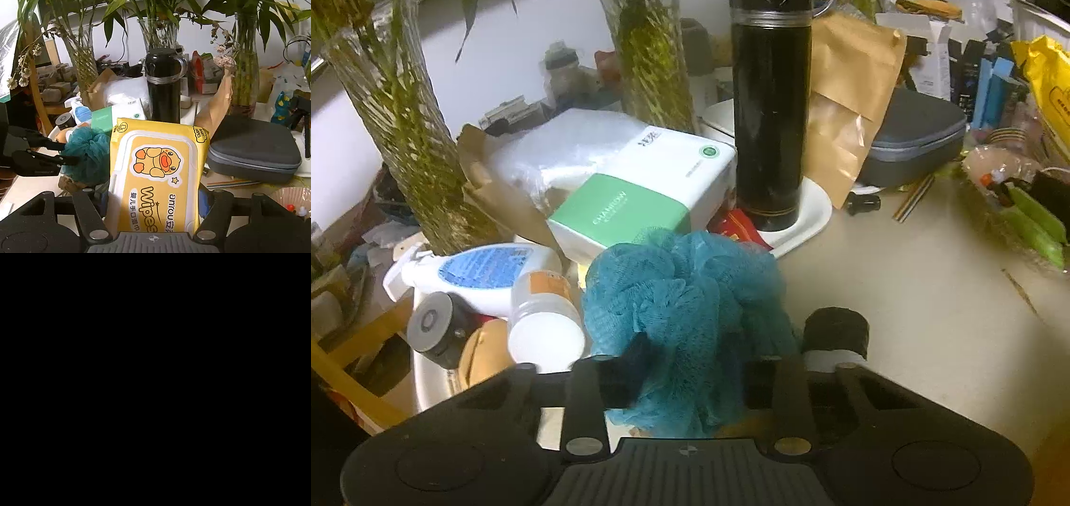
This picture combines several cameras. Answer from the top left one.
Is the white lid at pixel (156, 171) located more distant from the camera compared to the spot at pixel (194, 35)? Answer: no
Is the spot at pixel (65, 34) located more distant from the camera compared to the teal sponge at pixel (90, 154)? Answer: yes
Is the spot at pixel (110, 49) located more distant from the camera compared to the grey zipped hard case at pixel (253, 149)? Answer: yes
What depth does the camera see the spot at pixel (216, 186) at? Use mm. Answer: About 354 mm.
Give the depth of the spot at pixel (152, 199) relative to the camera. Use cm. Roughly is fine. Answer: Its depth is about 10 cm.
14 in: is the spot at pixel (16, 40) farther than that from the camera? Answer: yes
